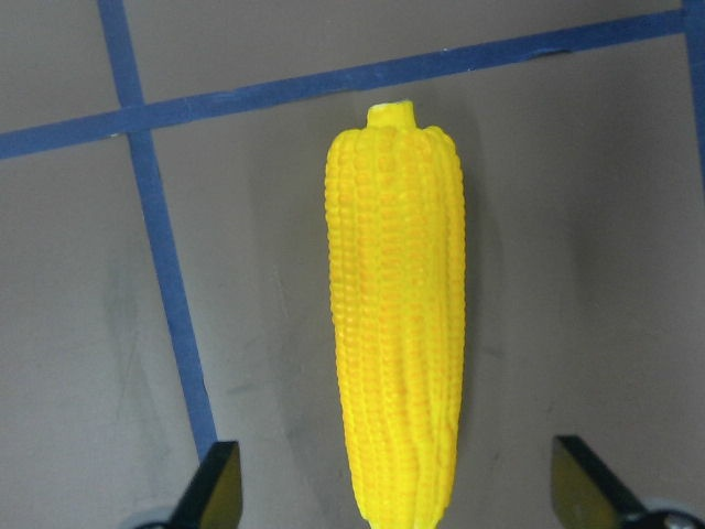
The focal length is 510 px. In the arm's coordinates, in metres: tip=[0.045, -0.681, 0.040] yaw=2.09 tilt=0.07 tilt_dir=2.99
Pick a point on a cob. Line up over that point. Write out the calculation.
Cob: pixel (397, 331)
Where the gripper would land: (386, 425)
Offset right in the image ≈ 0.004 m
Offset up in the image ≈ 0.033 m
Image right, in the arm's axes = (cos(yaw), sin(yaw)) = (cos(2.09), sin(2.09)) = (-0.496, 0.868)
Image up, in the arm's axes = (-sin(yaw), cos(yaw)) = (-0.868, -0.496)
Move = offset right × image right + offset up × image up = 0.004 × (-0.496, 0.868) + 0.033 × (-0.868, -0.496) = (-0.031, -0.013) m
Goal = tip + move = (0.045, -0.681) + (-0.031, -0.013) = (0.014, -0.694) m
Distance to move = √((-0.031)² + (-0.013)²) = 0.034 m
Lined up to begin with (within 0.02 m)? 0.034 ≥ 0.02, so no
